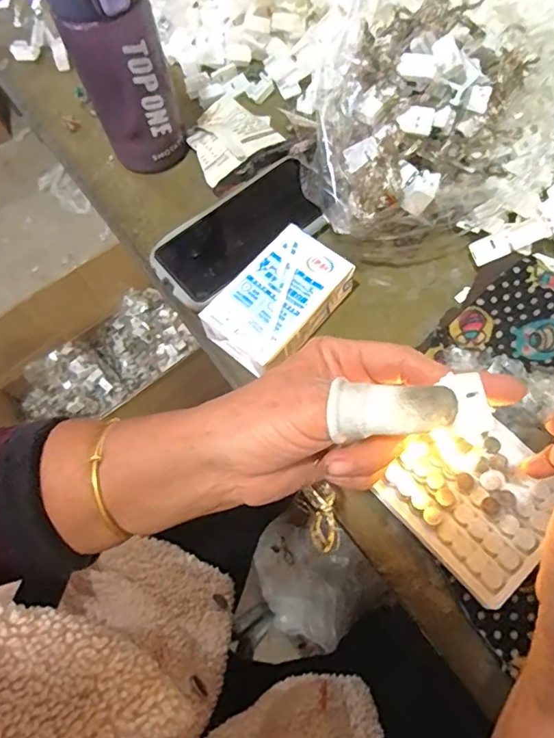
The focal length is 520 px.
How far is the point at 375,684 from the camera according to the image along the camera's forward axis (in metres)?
0.81

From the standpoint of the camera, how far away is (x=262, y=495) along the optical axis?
272 millimetres

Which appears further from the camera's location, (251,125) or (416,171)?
(251,125)

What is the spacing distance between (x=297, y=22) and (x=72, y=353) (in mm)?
678

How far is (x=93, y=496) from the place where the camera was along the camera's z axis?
274 mm

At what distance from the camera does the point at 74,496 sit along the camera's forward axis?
274mm

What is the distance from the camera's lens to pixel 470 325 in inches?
15.13

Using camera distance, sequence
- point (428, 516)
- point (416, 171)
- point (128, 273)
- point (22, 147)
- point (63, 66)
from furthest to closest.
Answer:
point (22, 147), point (128, 273), point (63, 66), point (416, 171), point (428, 516)

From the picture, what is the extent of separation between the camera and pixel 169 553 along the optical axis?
50.7 cm

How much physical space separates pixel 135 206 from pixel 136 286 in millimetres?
559

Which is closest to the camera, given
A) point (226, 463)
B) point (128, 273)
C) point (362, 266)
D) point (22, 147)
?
point (226, 463)

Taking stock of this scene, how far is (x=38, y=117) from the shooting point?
52.3 centimetres

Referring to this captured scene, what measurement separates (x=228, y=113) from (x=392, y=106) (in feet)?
0.64

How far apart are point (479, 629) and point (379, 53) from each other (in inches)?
15.68

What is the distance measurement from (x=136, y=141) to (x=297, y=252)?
19.0 centimetres

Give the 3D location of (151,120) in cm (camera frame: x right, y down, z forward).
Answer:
(-10.7, -21.2, 43.2)

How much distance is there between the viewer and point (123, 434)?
10.96 inches

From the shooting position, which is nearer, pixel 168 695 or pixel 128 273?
pixel 168 695

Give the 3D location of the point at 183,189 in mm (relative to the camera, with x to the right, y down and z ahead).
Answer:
(-86, -165, 472)

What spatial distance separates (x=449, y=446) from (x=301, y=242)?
0.647ft

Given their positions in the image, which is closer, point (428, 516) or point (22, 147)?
point (428, 516)

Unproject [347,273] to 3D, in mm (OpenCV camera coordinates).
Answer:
(54, -73, 395)

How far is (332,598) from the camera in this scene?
84.8 centimetres
